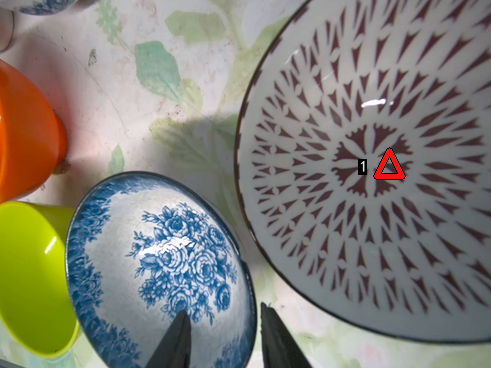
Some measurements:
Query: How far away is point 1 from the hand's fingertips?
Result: Around 11 cm.
